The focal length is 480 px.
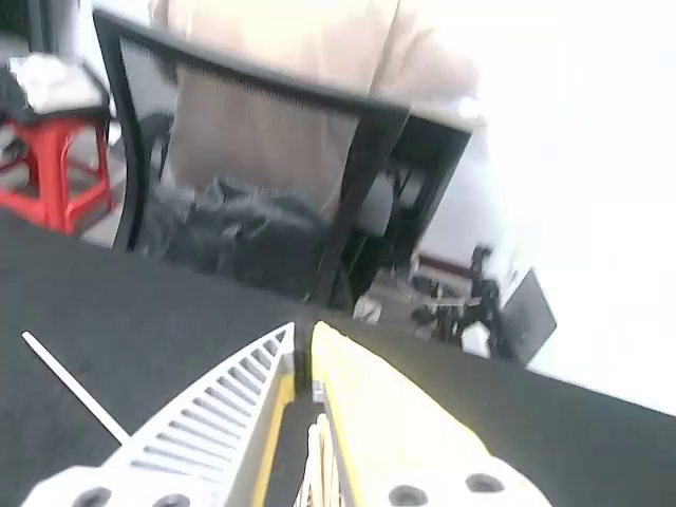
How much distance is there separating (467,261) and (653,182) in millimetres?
954

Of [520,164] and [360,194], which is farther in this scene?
[520,164]

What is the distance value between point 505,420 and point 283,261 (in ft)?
1.68

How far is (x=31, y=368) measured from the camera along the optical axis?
17.98 inches

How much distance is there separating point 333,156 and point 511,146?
1185mm

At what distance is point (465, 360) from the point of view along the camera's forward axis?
2.056ft

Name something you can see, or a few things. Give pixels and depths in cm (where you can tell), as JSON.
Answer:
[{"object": "chopstick", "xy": [72, 386], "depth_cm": 45.3}, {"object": "black mesh chair", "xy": [255, 158]}]

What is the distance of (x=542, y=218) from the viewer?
1.59 metres

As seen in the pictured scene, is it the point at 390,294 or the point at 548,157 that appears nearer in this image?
the point at 548,157

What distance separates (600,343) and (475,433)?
30.24 inches

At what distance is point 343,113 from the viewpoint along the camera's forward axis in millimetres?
710

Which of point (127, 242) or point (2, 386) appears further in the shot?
point (127, 242)

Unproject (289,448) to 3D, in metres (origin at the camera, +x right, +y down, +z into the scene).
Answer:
(-0.045, 0.187, 0.459)

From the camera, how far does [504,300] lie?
5.637 feet

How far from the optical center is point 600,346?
113.5 cm

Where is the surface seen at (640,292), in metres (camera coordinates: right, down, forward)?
(0.667, 0.085, 1.052)

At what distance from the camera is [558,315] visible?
1.35 m

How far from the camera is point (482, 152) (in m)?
1.84
